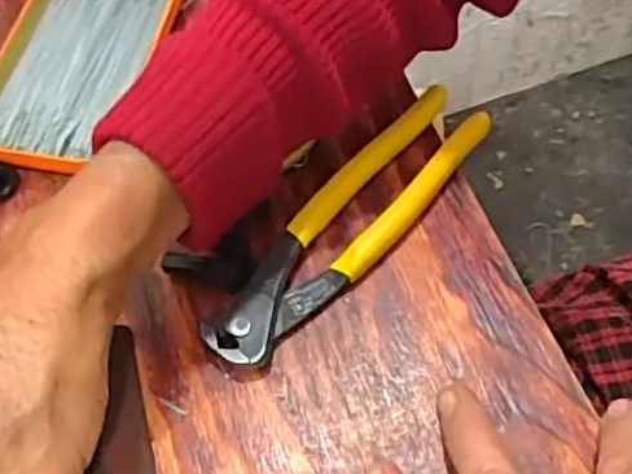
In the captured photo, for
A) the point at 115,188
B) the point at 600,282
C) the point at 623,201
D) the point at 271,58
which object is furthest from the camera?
the point at 623,201

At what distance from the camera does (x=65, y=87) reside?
1.288 feet

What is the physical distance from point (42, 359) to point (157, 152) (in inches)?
2.92

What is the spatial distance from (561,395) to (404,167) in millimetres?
127

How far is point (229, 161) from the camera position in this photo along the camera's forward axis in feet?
0.88

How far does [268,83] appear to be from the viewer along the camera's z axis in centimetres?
27.0

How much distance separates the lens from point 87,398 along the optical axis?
0.774ft

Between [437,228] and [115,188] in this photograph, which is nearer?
[115,188]

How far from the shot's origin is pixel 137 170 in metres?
0.25

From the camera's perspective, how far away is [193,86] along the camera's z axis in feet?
0.85

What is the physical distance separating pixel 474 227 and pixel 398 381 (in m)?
0.08

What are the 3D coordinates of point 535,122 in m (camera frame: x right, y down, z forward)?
(0.376, -0.195, 1.322)

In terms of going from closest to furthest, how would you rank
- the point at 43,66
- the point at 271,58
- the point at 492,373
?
1. the point at 271,58
2. the point at 492,373
3. the point at 43,66

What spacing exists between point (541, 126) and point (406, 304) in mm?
1075

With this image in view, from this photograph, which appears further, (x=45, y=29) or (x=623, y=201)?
(x=623, y=201)

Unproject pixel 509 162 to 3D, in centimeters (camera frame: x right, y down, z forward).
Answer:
(32.1, -12.2, 127.6)

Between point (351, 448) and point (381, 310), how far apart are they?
62 mm

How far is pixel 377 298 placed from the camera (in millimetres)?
326

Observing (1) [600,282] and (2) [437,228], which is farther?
(1) [600,282]

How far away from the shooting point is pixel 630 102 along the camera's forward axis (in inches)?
51.95

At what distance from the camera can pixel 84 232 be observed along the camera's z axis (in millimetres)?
238

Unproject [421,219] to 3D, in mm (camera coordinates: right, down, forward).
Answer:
(47, -8, 342)

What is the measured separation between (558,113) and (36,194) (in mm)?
1122
